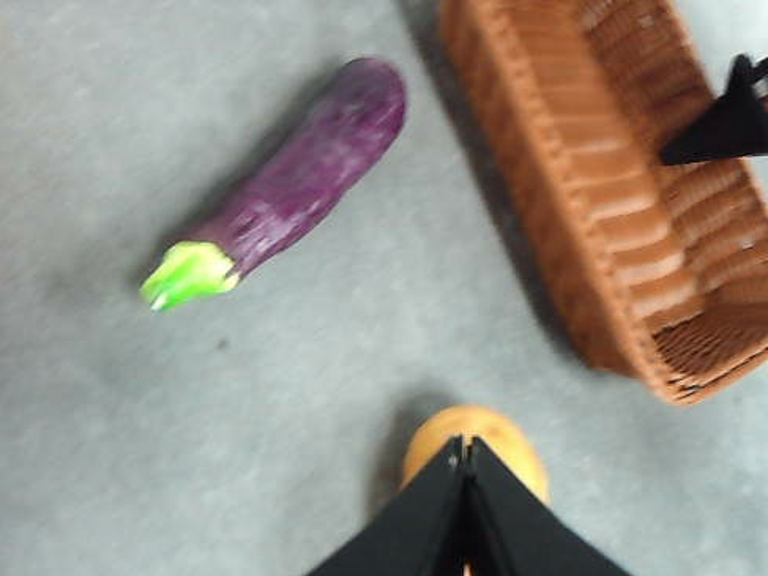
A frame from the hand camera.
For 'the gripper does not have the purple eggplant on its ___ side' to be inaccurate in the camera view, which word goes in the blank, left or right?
Left
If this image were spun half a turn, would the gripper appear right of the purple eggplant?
No
